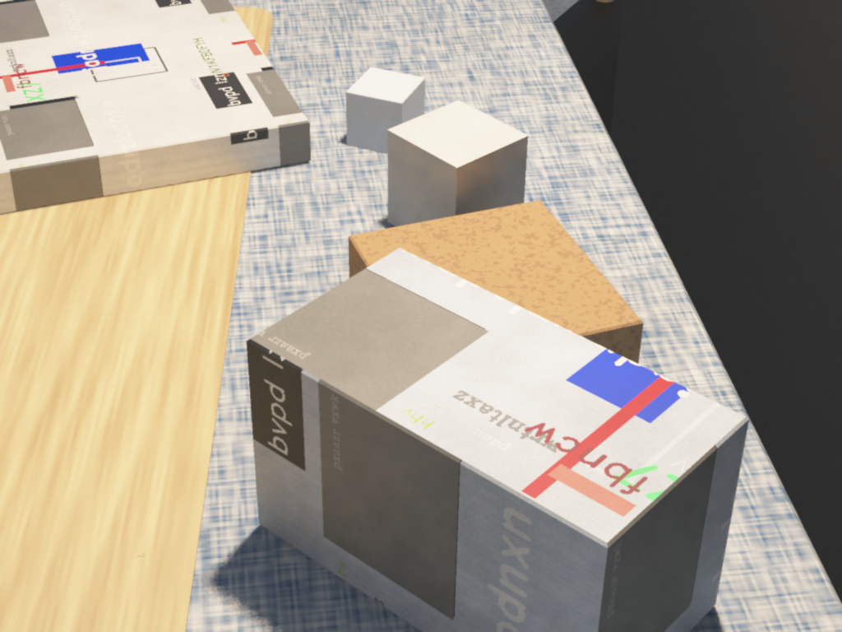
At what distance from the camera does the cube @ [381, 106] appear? It's roughly 25.9 inches from the lens.
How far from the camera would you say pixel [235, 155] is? I'd estimate 25.5 inches.
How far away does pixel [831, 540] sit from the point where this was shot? Around 32.9 inches.
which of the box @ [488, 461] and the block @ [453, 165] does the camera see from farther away The block, by depth.
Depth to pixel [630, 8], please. The camera is 46.3 inches from pixel [630, 8].
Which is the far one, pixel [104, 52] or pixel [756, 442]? Probably pixel [104, 52].
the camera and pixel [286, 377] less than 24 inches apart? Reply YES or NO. YES
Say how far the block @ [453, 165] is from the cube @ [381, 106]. About 3.7 inches apart.
